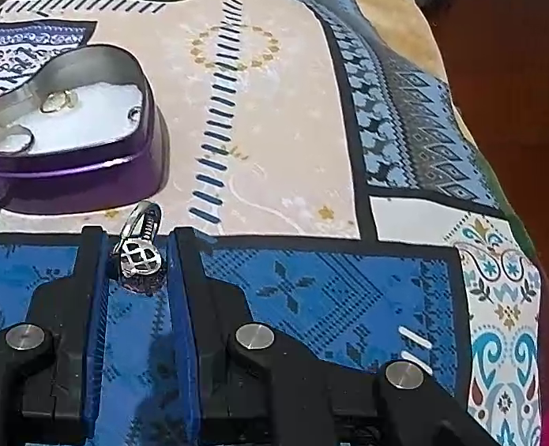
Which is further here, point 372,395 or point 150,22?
point 150,22

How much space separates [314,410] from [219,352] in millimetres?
21

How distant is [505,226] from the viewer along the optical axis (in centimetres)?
22.4

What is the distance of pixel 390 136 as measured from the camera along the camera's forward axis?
241mm

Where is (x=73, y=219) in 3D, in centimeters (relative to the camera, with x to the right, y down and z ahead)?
(-8.8, 0.0, 20.3)

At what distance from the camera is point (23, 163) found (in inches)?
7.21

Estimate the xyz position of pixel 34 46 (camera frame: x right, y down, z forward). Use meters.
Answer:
(-0.168, -0.123, 0.298)

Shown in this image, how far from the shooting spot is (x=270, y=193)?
0.208m

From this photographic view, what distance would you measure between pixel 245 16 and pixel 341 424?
29.3cm

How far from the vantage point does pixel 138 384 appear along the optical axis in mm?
155

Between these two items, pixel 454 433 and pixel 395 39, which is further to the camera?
pixel 395 39

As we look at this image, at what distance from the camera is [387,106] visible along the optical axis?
0.846ft

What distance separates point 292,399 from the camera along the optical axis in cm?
7.4

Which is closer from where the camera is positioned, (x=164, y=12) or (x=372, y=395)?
(x=372, y=395)

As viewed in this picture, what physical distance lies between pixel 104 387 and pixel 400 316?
107 mm

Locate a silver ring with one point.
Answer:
(141, 249)

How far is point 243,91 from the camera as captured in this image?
0.255 meters

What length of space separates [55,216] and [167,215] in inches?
2.08
